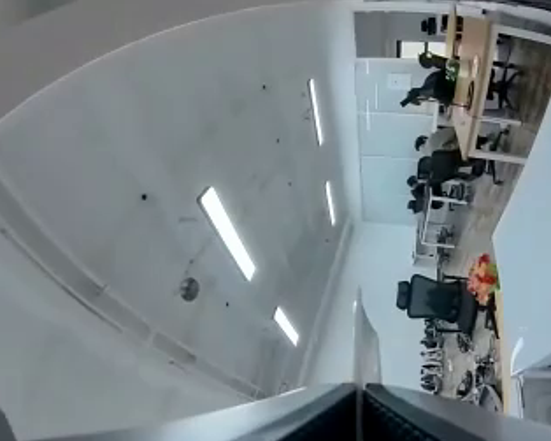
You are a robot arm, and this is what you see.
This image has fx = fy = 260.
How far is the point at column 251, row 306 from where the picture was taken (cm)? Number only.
452.5

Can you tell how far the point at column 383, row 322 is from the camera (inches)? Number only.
185.7

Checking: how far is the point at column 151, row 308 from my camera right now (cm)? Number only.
286.9

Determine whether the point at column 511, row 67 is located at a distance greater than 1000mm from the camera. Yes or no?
Yes.

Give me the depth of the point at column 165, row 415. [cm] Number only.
262.3

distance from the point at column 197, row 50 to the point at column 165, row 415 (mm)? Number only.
4070

